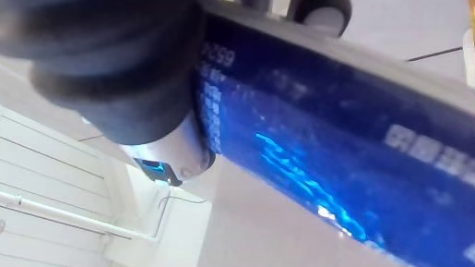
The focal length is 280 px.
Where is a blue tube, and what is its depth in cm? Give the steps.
Pixel: (355, 173)
Endpoints: (322, 218), (405, 63)
Size in the image = √((405 − 322)² + (218 − 63)²) = 176 px
Physical size ≈ 4.7 cm
Depth = focal length × physical size ÷ size in the image = 280 × 4.7 ÷ 176 = 7.5 cm
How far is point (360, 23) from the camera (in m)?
0.437
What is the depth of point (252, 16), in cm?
8.5
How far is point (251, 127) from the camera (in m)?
0.083
